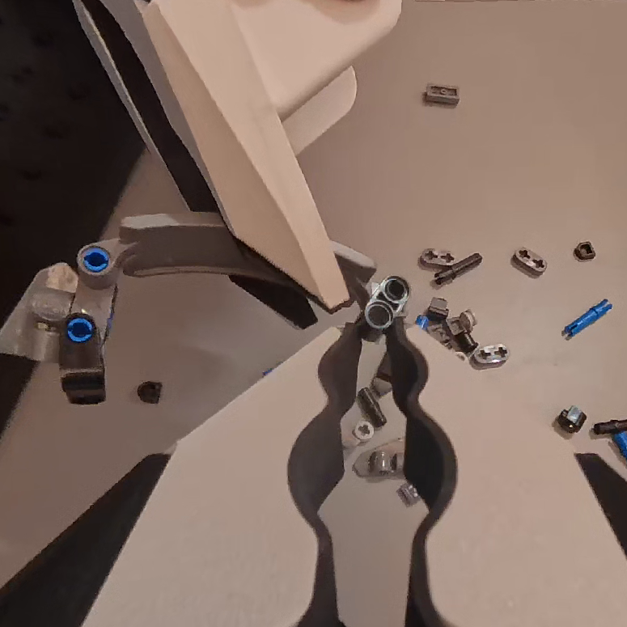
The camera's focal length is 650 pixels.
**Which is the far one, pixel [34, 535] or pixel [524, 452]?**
Pixel [34, 535]

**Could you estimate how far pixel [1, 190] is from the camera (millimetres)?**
About 272 millimetres

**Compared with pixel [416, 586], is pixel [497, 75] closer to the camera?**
No

